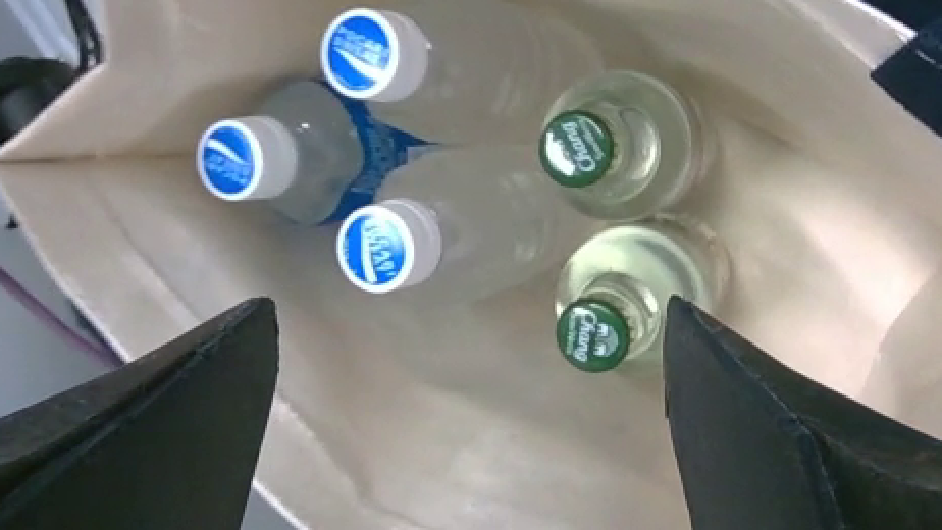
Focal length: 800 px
The true width of the green cap at (590, 327) is 26 mm.
The image puts the blue-capped bottle at (459, 66) at a depth of 300 mm.
